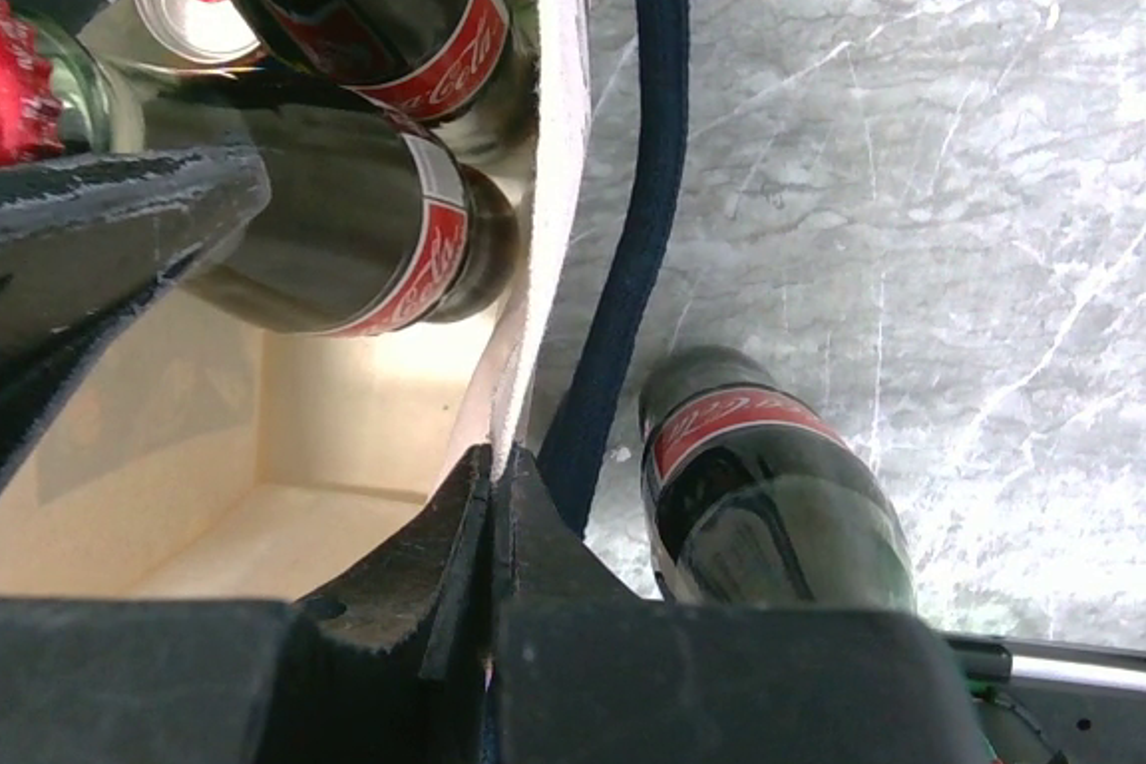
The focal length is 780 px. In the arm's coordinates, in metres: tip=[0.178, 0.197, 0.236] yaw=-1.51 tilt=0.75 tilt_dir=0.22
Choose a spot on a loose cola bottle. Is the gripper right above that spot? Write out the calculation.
Loose cola bottle: pixel (770, 506)
Spot straight below the gripper: (591, 345)
Error right in the image ≈ 0.054 m
Error up in the image ≈ -0.012 m
Image right, in the arm's axes = (cos(yaw), sin(yaw)) = (cos(-1.51), sin(-1.51)) = (0.061, -0.998)
Image up, in the arm's axes = (-sin(yaw), cos(yaw)) = (0.998, 0.061)
Move = error right × image right + error up × image up = 0.054 × (0.061, -0.998) + (-0.012) × (0.998, 0.061) = (-0.009, -0.055) m
New position = tip + move = (0.178, 0.197) + (-0.009, -0.055) = (0.169, 0.142) m
Distance to move = √((-0.009)² + (-0.055)²) = 0.056 m
Lined up (within 0.02 m)? 0.056 ≥ 0.02, so no
